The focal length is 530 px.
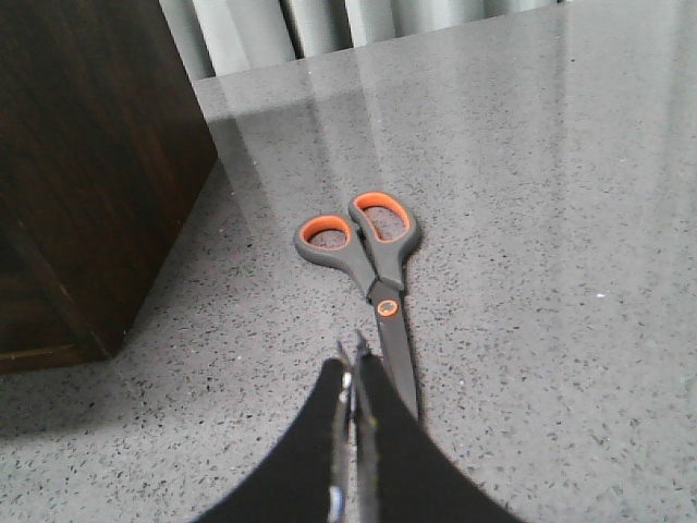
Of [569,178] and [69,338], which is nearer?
[69,338]

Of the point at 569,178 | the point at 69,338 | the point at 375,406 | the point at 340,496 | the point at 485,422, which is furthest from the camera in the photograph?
the point at 569,178

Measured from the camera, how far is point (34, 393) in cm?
29.2

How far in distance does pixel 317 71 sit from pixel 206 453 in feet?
1.72

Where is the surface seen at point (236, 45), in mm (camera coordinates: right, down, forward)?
(-154, -272, 713)

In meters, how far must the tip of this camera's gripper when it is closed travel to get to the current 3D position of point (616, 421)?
0.14

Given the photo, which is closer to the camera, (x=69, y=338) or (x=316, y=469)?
(x=316, y=469)

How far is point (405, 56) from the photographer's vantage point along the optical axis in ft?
2.09

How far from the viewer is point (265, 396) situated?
10.20 inches

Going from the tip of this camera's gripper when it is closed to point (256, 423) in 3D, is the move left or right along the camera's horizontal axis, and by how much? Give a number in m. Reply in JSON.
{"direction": "left", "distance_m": 0.045}

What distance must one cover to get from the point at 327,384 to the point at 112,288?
0.25 metres

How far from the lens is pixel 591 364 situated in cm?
23.6

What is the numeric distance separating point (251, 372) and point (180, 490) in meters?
0.06

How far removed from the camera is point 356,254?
31.9 cm

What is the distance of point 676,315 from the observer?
248 millimetres

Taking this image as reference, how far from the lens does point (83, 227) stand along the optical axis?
0.28 m

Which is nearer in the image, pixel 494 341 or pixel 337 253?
pixel 494 341

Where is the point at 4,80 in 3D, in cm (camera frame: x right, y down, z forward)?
(-15.5, -7.6, 23.9)

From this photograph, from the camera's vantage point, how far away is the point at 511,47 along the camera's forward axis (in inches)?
23.10

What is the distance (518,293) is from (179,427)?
18.2cm

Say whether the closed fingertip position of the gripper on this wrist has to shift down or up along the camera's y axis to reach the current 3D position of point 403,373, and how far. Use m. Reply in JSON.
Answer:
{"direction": "down", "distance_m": 0.025}

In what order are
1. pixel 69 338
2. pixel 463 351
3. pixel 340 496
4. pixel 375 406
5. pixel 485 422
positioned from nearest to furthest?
1. pixel 340 496
2. pixel 375 406
3. pixel 485 422
4. pixel 463 351
5. pixel 69 338

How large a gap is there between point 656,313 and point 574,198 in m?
0.11

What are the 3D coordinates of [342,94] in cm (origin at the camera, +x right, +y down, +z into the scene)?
(-1.1, -16.9, 58.0)

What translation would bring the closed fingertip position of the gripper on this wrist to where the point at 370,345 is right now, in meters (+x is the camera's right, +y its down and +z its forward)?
(0.008, 0.017, 0.154)

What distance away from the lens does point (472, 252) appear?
315mm

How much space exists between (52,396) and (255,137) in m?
0.31
